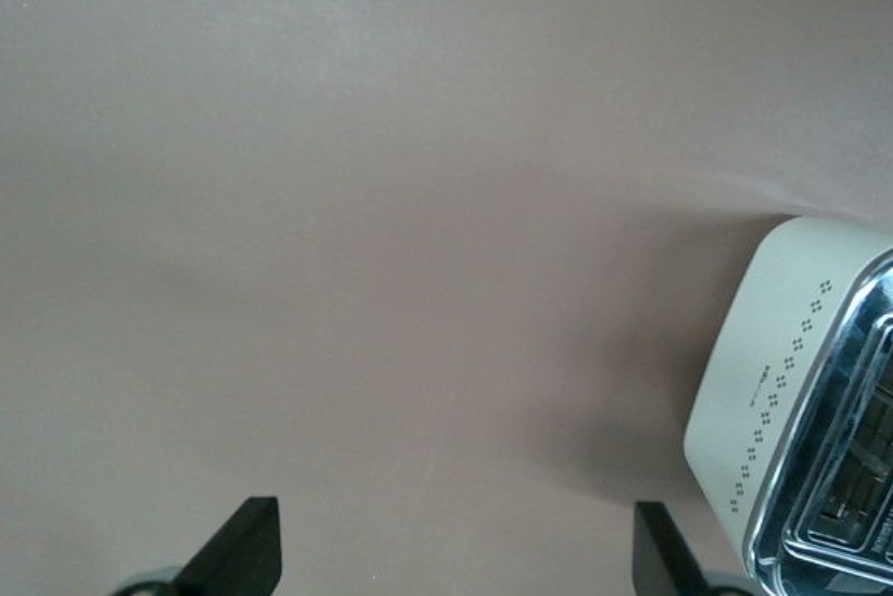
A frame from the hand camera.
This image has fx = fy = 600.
[request] how far forward must the claw go to be level with the toaster
Use mm. Leave out the unit.
[reply] 189
[request] Give the horizontal offset in the image from the fingertips to the toaster. Use mm. Leave out the unit. Positive means left.
[reply] -217
